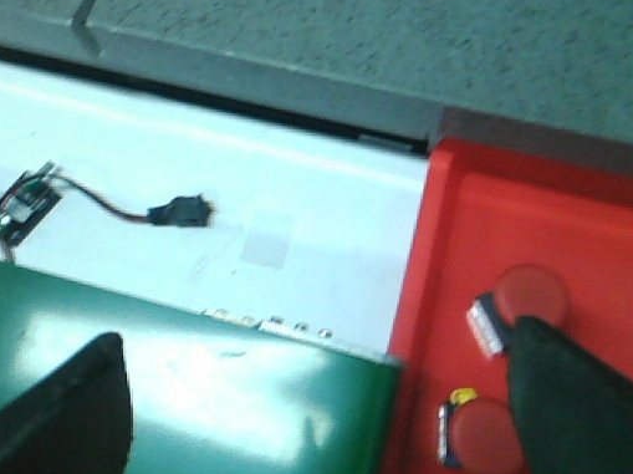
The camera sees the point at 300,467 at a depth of 311 millimeters.
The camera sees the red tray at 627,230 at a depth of 407 millimeters.
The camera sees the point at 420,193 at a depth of 427 millimeters.
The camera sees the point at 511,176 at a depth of 417 millimeters.
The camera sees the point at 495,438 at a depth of 300 millimeters.
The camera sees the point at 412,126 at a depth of 378 millimeters.
